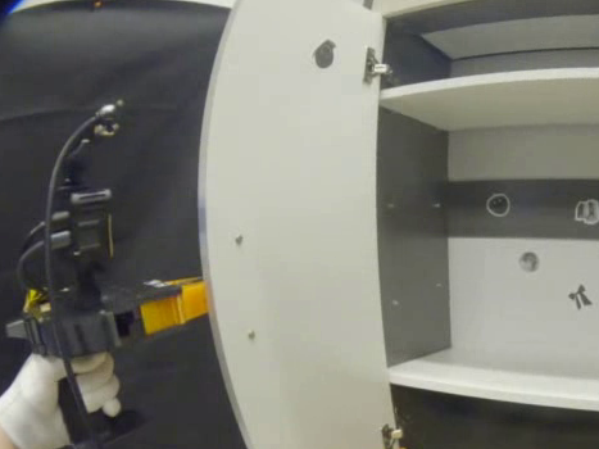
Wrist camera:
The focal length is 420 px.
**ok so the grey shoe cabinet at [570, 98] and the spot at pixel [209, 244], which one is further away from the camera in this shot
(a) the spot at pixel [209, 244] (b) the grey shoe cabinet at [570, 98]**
b

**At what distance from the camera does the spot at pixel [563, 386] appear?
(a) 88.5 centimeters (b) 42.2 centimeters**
b

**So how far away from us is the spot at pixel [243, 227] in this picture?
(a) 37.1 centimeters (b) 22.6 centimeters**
a

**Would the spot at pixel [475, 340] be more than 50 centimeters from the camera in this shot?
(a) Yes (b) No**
a

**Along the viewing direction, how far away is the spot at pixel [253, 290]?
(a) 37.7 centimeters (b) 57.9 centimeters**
a

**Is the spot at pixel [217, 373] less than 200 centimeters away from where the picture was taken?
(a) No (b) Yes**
b

